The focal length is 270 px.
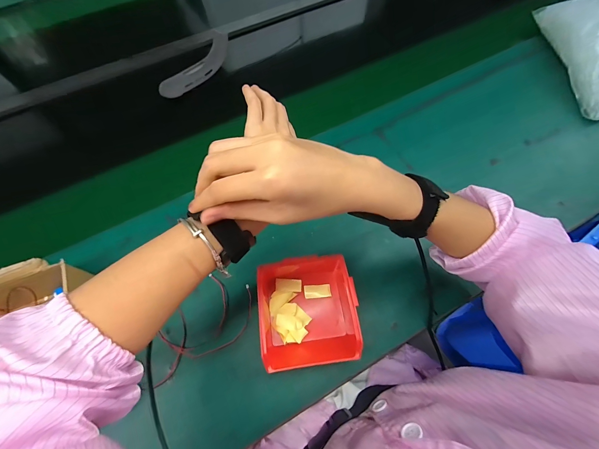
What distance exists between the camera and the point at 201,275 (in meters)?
0.220

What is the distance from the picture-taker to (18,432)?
0.432 ft

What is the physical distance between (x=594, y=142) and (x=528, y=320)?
0.555 m

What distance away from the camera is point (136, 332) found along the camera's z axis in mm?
186

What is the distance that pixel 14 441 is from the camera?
0.132m

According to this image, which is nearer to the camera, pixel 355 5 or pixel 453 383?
pixel 453 383

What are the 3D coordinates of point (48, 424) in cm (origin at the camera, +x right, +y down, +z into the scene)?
(-13.1, 10.5, 14.1)

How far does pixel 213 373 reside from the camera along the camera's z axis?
383mm

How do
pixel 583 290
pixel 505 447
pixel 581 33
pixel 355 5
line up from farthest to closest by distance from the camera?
pixel 355 5 > pixel 581 33 > pixel 583 290 > pixel 505 447

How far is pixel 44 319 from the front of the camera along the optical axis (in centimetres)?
16.7

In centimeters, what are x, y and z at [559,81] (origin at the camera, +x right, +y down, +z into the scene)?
(56.1, -30.8, 58.2)

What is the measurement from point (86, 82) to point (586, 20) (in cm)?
119.2

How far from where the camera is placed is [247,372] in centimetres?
38.8

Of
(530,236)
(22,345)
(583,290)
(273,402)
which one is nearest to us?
(22,345)

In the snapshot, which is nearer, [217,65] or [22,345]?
[22,345]

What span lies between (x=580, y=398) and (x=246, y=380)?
351 millimetres

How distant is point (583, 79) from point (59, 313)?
0.897 m

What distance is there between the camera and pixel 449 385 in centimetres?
29.1

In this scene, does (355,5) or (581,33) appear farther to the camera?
(355,5)

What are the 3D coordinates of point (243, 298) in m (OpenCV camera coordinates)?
(-0.086, 0.115, 0.415)

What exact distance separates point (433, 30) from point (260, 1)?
37.94 inches

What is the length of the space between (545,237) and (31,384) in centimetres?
41.1

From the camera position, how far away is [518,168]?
20.93 inches
